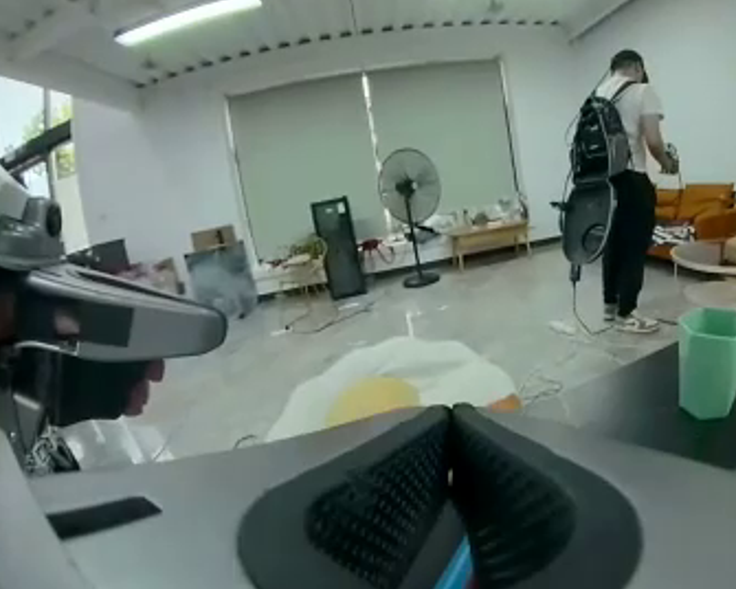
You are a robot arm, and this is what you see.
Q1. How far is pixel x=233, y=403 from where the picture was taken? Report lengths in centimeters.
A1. 220.2 centimeters

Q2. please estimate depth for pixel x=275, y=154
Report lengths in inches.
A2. 167.1 inches

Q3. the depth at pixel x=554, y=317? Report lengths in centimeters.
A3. 213.5 centimeters

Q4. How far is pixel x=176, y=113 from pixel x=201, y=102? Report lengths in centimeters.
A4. 38.0 centimeters

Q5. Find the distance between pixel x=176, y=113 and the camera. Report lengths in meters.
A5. 3.998 meters

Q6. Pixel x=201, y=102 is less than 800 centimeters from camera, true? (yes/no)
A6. Yes

